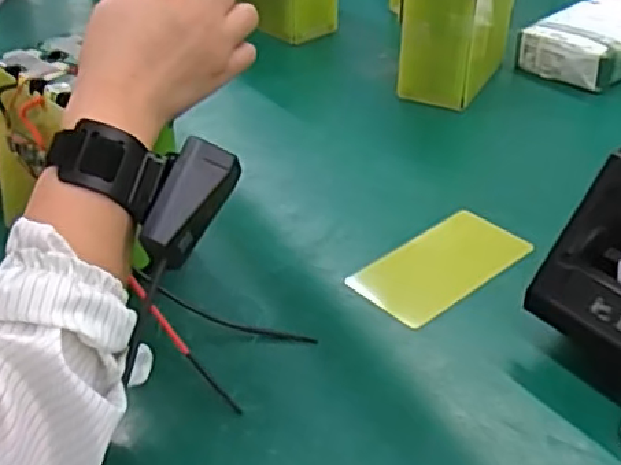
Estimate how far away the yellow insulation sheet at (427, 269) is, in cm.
59.1
